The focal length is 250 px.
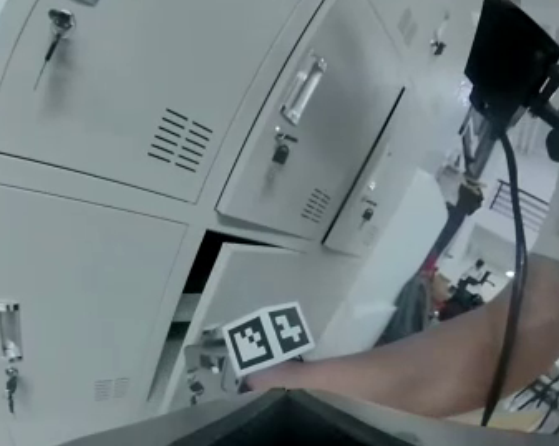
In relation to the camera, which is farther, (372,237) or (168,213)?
(372,237)

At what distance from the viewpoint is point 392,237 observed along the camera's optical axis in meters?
0.799

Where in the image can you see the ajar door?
(239, 284)

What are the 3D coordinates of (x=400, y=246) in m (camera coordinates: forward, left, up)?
(0.865, -0.441, -0.075)

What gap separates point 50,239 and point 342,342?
0.873 meters

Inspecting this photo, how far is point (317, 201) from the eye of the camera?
0.509m

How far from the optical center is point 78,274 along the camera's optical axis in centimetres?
27.1

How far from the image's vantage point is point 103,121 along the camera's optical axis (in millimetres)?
237

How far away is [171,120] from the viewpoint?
285 millimetres

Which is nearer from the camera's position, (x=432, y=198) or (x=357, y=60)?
(x=357, y=60)

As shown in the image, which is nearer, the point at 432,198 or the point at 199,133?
the point at 199,133

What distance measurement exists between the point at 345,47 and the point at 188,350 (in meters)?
0.558

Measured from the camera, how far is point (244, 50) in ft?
0.991

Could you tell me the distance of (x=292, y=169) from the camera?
1.397 feet

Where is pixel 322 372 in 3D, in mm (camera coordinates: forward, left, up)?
(250, -50, -168)

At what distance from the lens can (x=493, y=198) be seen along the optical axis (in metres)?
4.506

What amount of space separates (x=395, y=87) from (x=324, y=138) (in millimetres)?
249

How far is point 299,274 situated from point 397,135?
42.2 cm
